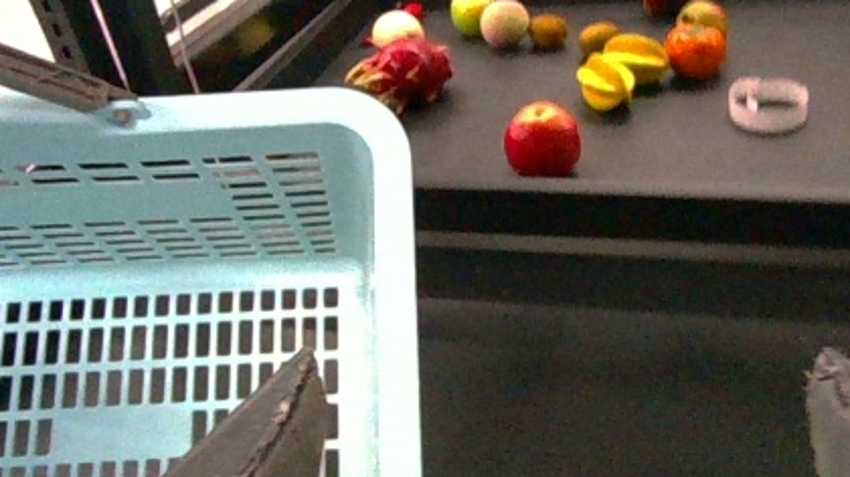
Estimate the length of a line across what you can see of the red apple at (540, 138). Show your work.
Physical span ≈ 8.9 cm
Endpoints: (504, 138), (579, 138)
Span in the image = 579 - 504 = 75 px
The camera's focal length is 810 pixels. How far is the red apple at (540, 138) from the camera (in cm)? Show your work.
Distance from the camera = focal length · physical span / span in the image = 810 · 8.9 / 75 = 96.1 cm
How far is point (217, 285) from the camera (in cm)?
52.6
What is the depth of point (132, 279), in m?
0.524
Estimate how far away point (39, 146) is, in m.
0.365
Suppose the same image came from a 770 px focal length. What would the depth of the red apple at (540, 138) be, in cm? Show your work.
Distance from the camera = focal length · physical span / span in the image = 770 · 8.9 / 75 = 91.4 cm
